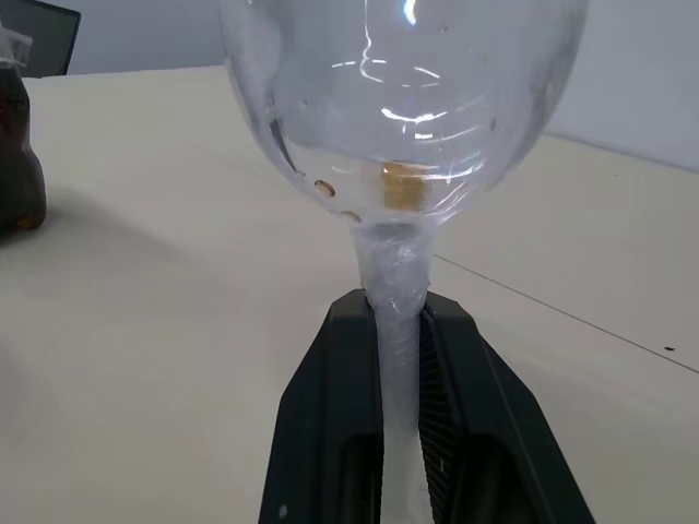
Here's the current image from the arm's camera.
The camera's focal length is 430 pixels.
Is the spot at <381, 224> less than 0.04 m away from where the picture was taken? Reply YES or NO.
NO
Is the spot at <495, 384> less than 0.1 m away from where the picture was taken? Reply YES or NO.
YES
Is the spot at <595, 328> less than 0.4 m away from where the picture was taken? Reply YES or NO.
YES
